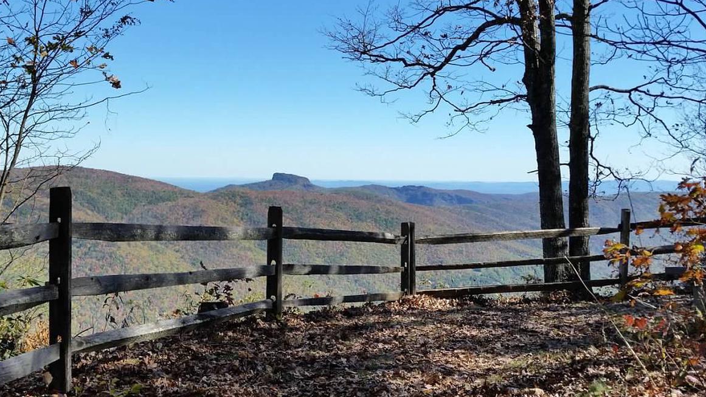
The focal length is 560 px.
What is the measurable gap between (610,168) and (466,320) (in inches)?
214

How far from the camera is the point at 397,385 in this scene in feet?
16.9

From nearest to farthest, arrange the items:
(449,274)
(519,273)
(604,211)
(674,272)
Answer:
(674,272) → (519,273) → (604,211) → (449,274)

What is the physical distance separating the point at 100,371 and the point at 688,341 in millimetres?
4794

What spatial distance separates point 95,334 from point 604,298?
792 cm

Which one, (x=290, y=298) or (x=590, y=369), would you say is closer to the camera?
(x=590, y=369)

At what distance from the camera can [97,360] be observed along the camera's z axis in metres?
5.43

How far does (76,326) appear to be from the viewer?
18.8 ft

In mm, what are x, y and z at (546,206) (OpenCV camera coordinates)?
(3688, 153, 10997)

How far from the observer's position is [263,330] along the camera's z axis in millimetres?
6838

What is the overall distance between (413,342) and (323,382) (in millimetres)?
1837

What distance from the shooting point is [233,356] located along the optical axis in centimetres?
579

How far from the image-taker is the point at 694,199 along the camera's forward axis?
3588 millimetres

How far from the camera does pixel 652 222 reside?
10.1 metres

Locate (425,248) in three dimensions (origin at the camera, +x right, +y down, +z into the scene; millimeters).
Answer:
(1382, 971, 10928)

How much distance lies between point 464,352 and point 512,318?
90.7 inches

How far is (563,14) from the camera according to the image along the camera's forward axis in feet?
29.1

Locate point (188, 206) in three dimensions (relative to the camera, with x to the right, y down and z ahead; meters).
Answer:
(-7.62, 0.37, 25.88)

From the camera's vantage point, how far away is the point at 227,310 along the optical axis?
6.70 m

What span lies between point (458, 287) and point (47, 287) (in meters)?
7.12

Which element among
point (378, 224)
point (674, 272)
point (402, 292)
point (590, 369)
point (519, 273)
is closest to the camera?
point (590, 369)

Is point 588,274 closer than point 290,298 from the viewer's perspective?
No

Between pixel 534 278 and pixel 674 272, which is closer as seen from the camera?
pixel 674 272
